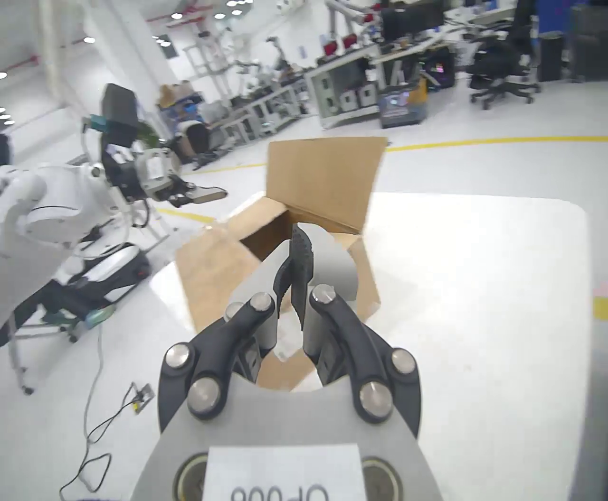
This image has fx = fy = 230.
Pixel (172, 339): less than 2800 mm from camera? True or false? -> True.
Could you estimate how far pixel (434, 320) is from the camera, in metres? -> Looking through the camera, pixel (434, 320) is about 0.335 m away.
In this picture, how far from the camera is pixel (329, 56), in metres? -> The distance from the camera to pixel (329, 56) is 3.231 m.
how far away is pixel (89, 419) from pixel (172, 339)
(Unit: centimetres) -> Straight-line distance, pixel (172, 339) to pixel (89, 419): 56.4 cm.
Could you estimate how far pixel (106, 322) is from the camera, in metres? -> The distance from the camera to pixel (106, 322) is 1.815 m.
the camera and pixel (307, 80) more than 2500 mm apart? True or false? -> True.
